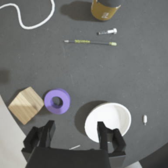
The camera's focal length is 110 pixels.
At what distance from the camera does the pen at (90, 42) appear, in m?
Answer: 0.237 m
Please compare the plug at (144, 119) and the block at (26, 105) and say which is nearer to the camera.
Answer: The block
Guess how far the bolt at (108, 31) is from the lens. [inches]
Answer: 9.1 in
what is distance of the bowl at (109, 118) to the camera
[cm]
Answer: 28.1 cm
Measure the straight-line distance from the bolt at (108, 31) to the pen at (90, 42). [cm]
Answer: 5.0 cm
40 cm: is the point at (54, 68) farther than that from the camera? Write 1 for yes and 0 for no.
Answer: 0
